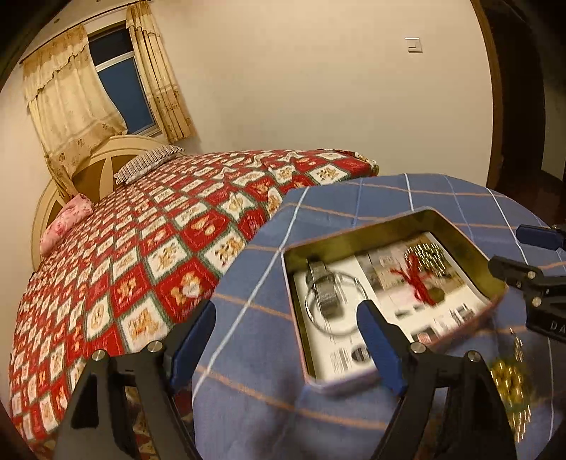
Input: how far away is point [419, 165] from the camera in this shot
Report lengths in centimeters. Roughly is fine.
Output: Roughly 113 cm.
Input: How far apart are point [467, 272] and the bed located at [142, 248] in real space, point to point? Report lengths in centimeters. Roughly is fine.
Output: My estimate is 56 cm.
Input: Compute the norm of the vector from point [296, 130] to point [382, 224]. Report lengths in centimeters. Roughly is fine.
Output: Around 166 cm, point to point.
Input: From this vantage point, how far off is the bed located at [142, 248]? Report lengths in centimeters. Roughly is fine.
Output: That's 40 cm.
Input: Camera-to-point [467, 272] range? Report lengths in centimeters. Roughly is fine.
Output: Its depth is about 18 cm.
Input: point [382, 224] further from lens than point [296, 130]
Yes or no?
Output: No
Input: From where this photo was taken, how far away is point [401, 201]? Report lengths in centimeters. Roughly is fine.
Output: It's 32 cm away.
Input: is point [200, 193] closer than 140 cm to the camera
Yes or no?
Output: Yes
